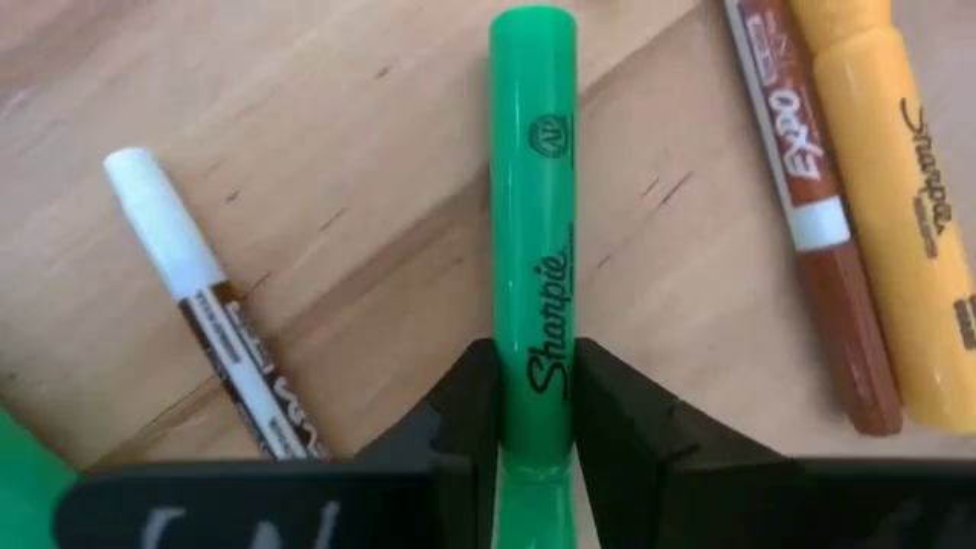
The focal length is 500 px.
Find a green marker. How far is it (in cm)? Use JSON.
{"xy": [534, 229], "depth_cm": 8.7}
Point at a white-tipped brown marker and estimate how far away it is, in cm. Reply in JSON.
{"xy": [214, 328], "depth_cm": 8.7}
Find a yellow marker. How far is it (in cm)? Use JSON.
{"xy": [900, 214], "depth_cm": 10.4}
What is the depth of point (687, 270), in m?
0.111
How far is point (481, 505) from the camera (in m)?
0.065
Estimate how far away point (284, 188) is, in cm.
9.8
